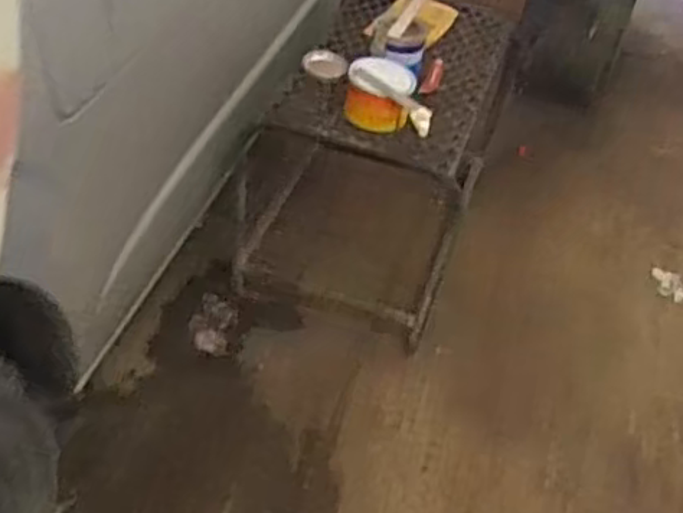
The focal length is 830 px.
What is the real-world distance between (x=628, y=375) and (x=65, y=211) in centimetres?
125.6

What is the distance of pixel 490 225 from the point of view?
2111 mm

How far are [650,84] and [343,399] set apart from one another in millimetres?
1621

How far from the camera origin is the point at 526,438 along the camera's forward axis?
1.671 meters

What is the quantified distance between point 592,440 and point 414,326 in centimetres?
44.0

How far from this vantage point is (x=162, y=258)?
4.895 ft

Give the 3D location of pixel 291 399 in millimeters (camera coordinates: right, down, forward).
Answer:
(-103, 297, 1723)

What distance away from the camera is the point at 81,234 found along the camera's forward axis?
3.827ft

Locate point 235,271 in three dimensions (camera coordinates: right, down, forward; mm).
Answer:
(-237, 34, 1868)

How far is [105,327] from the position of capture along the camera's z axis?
54.01 inches

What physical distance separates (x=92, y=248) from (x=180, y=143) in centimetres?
29.5

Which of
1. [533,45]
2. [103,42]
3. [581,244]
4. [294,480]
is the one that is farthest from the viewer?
[533,45]

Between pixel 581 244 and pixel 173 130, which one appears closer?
pixel 173 130

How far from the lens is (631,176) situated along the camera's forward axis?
2340mm

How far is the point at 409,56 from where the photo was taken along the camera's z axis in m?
1.614

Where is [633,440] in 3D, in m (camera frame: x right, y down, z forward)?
(0.587, 0.370, 1.661)

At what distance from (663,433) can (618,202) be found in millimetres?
752

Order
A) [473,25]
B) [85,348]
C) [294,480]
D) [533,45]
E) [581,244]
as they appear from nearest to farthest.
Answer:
1. [85,348]
2. [294,480]
3. [473,25]
4. [581,244]
5. [533,45]

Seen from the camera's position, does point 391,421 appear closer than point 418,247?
Yes

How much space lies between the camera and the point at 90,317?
4.176ft

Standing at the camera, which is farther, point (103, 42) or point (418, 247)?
point (418, 247)

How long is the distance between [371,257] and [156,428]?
0.684m

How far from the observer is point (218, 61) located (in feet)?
4.972
